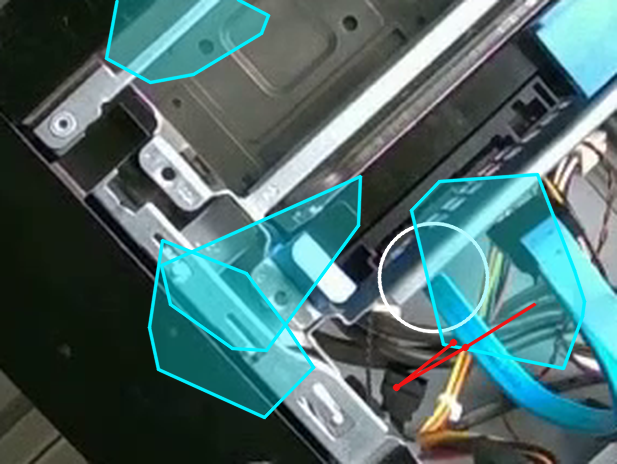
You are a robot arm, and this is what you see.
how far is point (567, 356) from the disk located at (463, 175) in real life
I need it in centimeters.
16.5
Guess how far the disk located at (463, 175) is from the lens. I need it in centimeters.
19.5
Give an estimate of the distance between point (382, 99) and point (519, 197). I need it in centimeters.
4.0
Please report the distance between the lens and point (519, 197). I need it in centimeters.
20.2
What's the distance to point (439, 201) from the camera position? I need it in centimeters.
19.5
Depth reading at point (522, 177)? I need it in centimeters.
20.0
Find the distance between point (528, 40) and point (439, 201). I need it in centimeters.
4.0
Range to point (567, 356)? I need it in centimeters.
33.6
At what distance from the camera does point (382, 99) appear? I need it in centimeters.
19.0
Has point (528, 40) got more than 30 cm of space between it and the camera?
No.
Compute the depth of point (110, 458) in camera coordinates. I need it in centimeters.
17.1
